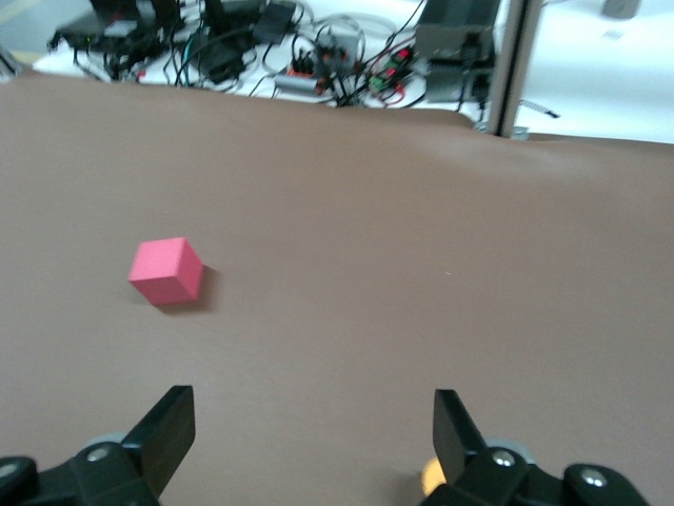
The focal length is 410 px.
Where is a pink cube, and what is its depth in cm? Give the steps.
Location: (166, 269)
Edge pixels: (128, 275), (202, 267)
Apparent size = √((202 - 128)² + (275 - 267)²) = 74 px
Actual size ≈ 8.8 cm
Depth = focal length · actual size / apparent size = 410 · 8.8 / 74 = 48.8 cm
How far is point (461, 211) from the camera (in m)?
0.544
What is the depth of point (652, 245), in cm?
47.5
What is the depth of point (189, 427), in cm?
14.8
